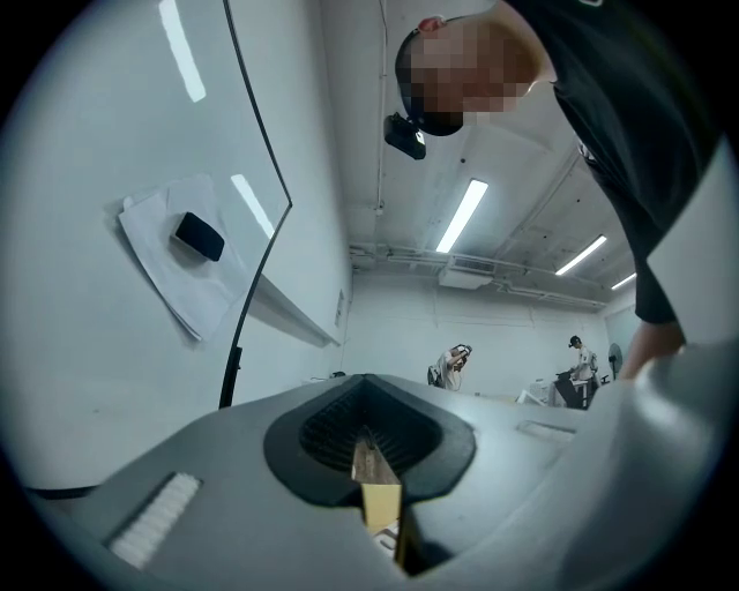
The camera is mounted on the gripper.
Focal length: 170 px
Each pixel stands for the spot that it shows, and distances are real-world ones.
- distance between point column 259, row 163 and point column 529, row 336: 4.89 meters
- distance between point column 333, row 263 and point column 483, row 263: 2.71 meters
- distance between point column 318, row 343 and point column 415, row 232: 2.35 meters
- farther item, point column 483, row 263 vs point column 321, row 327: point column 483, row 263
